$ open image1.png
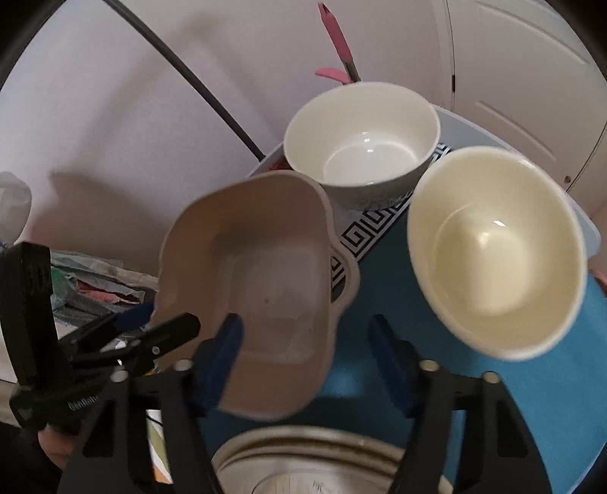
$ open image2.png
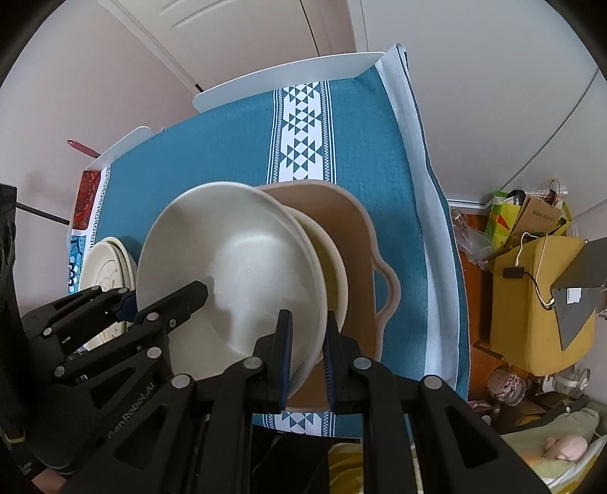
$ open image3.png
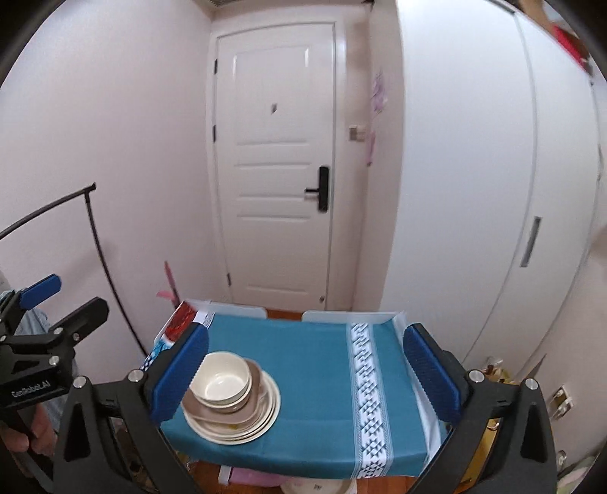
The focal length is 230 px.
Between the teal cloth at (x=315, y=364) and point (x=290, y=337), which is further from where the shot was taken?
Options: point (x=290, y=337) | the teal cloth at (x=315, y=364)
point (x=290, y=337)
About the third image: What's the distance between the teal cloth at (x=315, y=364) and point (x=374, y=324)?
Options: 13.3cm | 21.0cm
21.0cm
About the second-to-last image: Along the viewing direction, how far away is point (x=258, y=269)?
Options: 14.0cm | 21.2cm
14.0cm
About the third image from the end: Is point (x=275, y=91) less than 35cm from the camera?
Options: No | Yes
No
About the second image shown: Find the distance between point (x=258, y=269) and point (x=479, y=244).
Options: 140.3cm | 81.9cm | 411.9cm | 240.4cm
81.9cm
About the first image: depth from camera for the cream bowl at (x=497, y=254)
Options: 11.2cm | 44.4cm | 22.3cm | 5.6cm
11.2cm
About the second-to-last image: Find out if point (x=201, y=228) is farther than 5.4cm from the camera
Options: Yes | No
Yes
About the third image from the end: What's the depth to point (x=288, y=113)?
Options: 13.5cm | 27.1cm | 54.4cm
54.4cm
